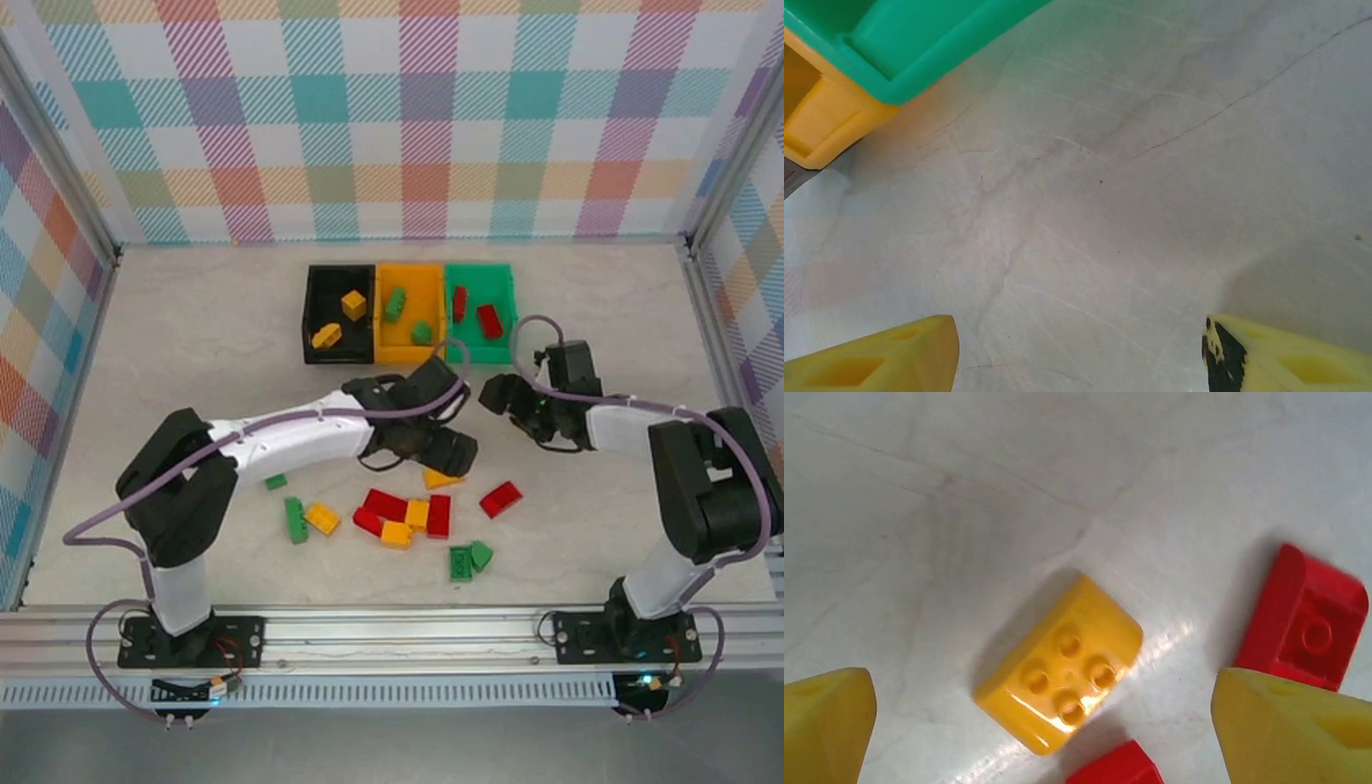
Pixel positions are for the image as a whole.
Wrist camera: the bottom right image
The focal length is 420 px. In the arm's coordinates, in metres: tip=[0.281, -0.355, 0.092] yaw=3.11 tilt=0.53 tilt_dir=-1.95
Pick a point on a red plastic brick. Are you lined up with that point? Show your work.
Red plastic brick: pixel (1305, 615)
Spot straight below the gripper: (1006, 633)
Error right in the picture: about 0.113 m
Error up in the picture: about 0.006 m
Picture right, in the arm's axes = (cos(yaw), sin(yaw)) = (cos(3.11), sin(3.11)) = (-1.000, 0.032)
Picture up, in the arm's axes = (-sin(yaw), cos(yaw)) = (-0.032, -1.000)
Move = error right * picture right + error up * picture up = 0.113 * (-1.000, 0.032) + 0.006 * (-0.032, -1.000) = (-0.113, -0.002) m
Goal = tip + move = (0.281, -0.355) + (-0.113, -0.002) = (0.168, -0.357) m
Length of the move = sqrt((-0.113)^2 + (-0.002)^2) = 0.113 m
Lined up (within 0.02 m)? 0.113 >= 0.02, so no
